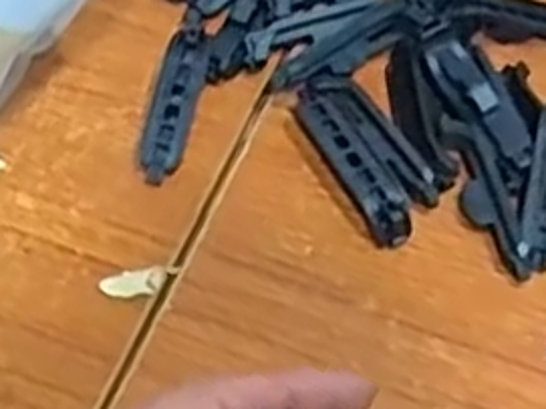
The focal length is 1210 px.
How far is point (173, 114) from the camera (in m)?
0.506
